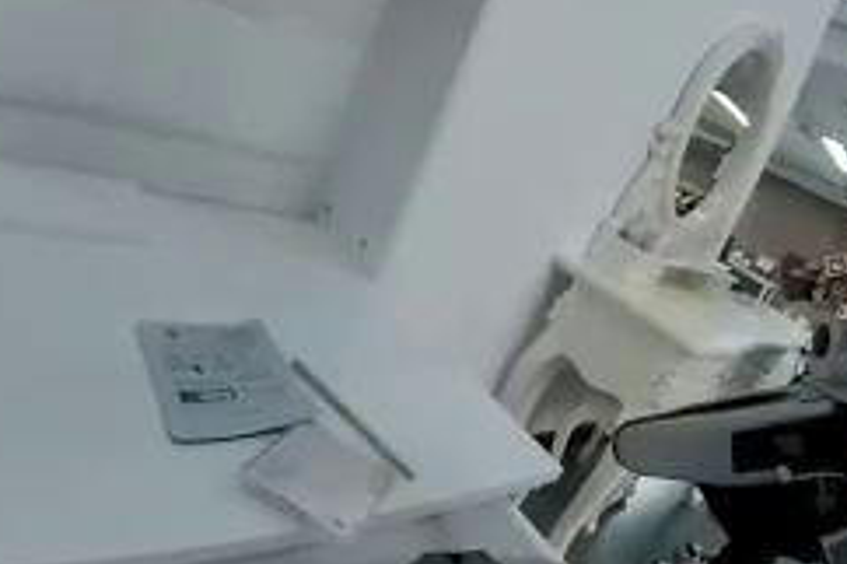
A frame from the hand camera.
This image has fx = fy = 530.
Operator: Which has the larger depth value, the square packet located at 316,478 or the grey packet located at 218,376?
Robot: the grey packet
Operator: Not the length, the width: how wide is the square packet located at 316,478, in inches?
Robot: 3.2 in
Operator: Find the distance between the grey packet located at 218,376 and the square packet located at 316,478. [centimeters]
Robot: 12.6 cm
